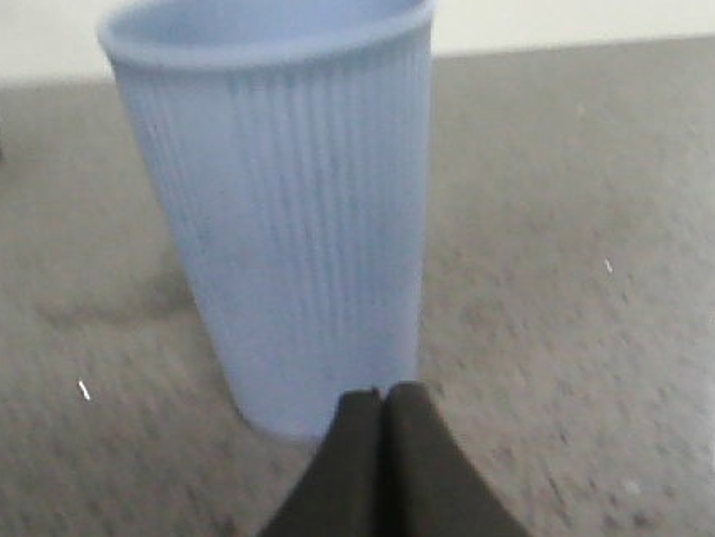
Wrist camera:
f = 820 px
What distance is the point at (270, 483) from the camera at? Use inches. It's roughly 8.7 in from the lens.
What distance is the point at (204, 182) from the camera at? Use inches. It's roughly 7.4 in from the lens.
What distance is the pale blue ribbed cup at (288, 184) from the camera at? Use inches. It's roughly 7.3 in from the lens.
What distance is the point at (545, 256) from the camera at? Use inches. It's roughly 12.1 in from the lens.
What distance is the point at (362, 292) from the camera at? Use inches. It's roughly 8.2 in from the lens.
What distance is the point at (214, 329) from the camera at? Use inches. It's roughly 8.8 in from the lens.
